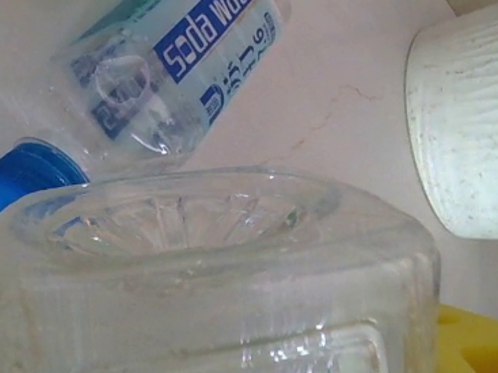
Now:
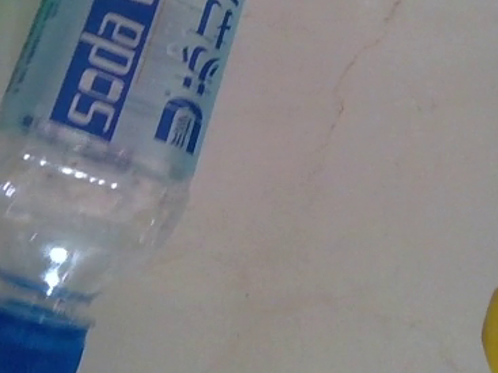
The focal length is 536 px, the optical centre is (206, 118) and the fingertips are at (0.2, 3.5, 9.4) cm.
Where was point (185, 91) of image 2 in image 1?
[222, 85]
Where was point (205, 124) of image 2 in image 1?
[219, 114]
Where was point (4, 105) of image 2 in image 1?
[123, 25]
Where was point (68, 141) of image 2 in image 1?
[158, 67]
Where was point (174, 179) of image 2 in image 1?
[201, 129]
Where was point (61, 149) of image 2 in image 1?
[154, 69]
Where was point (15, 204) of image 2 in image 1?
[122, 79]
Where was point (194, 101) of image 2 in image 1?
[224, 94]
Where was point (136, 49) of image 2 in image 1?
[209, 43]
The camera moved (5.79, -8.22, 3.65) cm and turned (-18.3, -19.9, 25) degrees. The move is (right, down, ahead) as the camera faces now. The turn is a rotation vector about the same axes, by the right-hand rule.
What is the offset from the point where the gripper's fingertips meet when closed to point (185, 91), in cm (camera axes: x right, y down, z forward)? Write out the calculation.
Match in image 1: (222, 85)
Lens distortion: small
Without the rotation = (222, 85) rotated by (18.3, 19.9, -25) degrees = (363, -151)
Disparity in y = -151 - 91 = -242 px
Pixels from centre = -151 - 118 = -269 px
Depth = (focal length * move down - pixels from centre * move ahead) / disparity = (536 * (-8.22) - (-269) * 3.65) / (-242) = (-4405.92 - (-981.85)) / (-242) = -3424.07 / (-242) = 14.1 cm
Right of the camera = (x - centre x) * depth / focal length = (185 - 206) * 14.1 / 536 = -0.6 cm
Down from the camera = (y - centre y) * depth / focal length = (91 - 118) * 14.1 / 536 = -0.7 cm
Offset = (right, down, depth) - fingertips = (-0.6, -0.7, 14.1) - (0.2, 3.5, 9.4) = (-0.8, -4.2, 4.7) cm
Between the fingers? no
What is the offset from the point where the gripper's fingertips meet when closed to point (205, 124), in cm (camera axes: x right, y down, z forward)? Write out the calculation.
Match in image 1: (219, 114)
Lens distortion: small
Without the rotation = (219, 114) rotated by (18.3, 19.9, -25) degrees = (372, -117)
Disparity in y = -117 - 124 = -241 px
Pixels from centre = -117 - 118 = -235 px
Depth = (focal length * move down - pixels from centre * move ahead) / disparity = (536 * (-8.22) - (-235) * 3.65) / (-241) = (-4405.92 - (-857.75)) / (-241) = -3548.17 / (-241) = 14.7 cm
Right of the camera = (x - centre x) * depth / focal length = (205 - 206) * 14.7 / 536 = 0.0 cm
Down from the camera = (y - centre y) * depth / focal length = (124 - 118) * 14.7 / 536 = 0.2 cm
Offset = (right, down, depth) - fingertips = (0.0, 0.2, 14.7) - (0.2, 3.5, 9.4) = (-0.2, -3.3, 5.3) cm
Between the fingers? no
